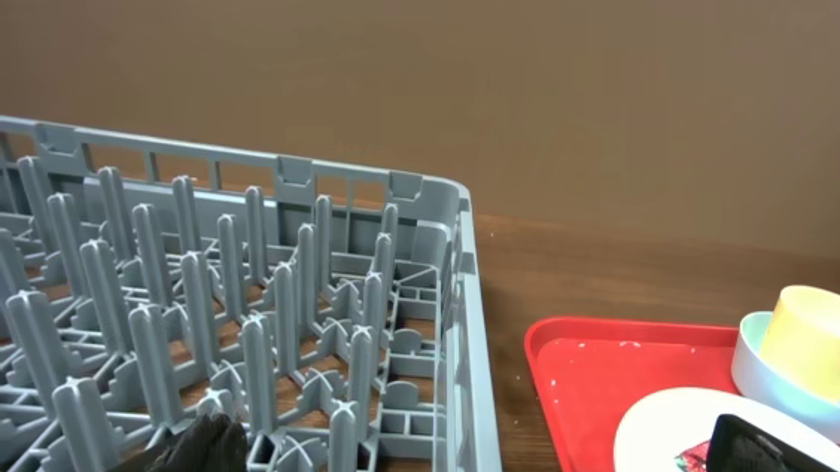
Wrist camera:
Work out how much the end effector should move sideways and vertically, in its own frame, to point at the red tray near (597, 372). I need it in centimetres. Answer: Move 9.5 centimetres to the right and 17.4 centimetres down.
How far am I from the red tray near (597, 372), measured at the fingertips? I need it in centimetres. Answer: 31.2 centimetres, roughly.
